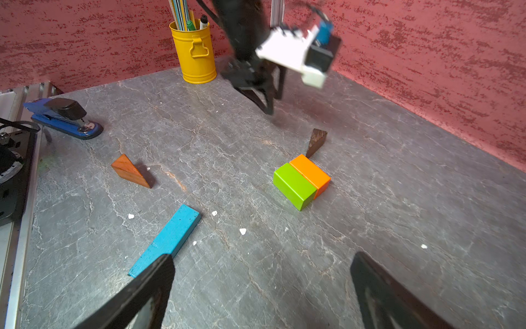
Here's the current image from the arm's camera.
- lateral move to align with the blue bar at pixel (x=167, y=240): 11 centimeters left
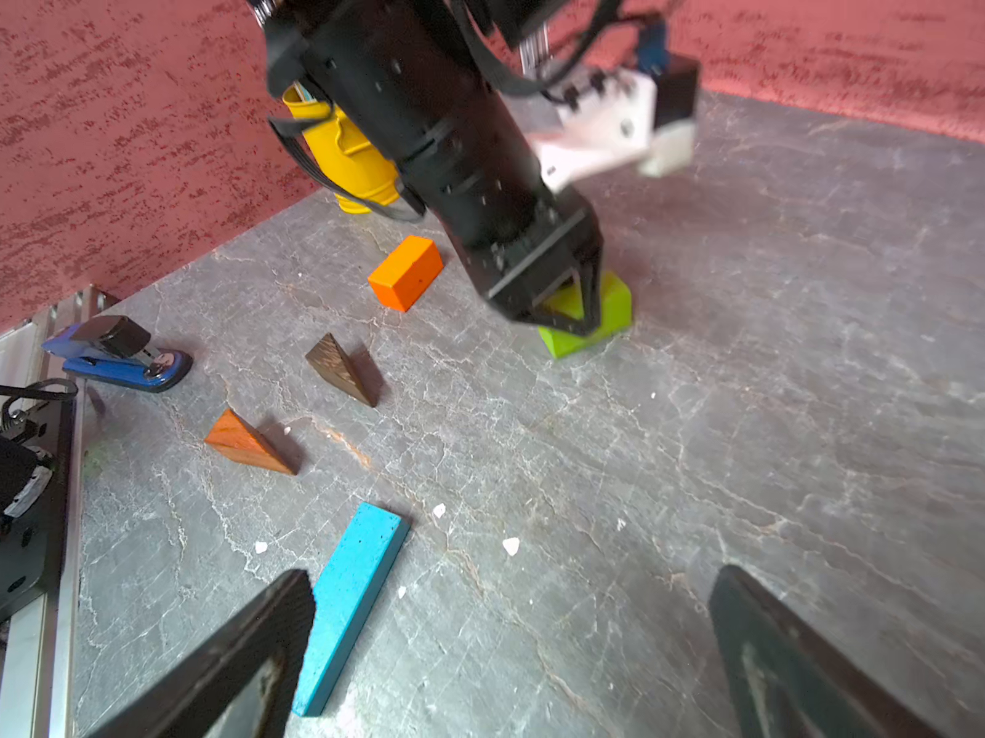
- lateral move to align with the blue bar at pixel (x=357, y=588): 8 centimeters left
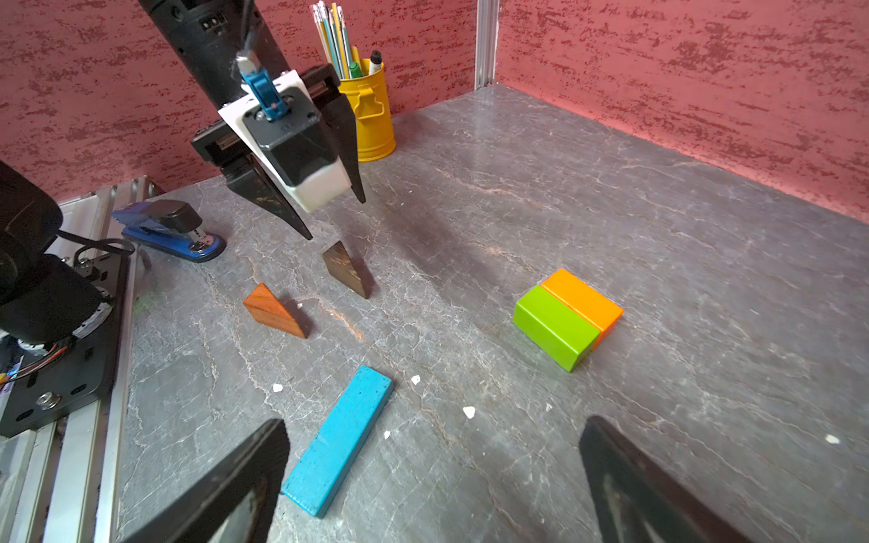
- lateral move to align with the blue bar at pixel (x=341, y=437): 6 centimeters left
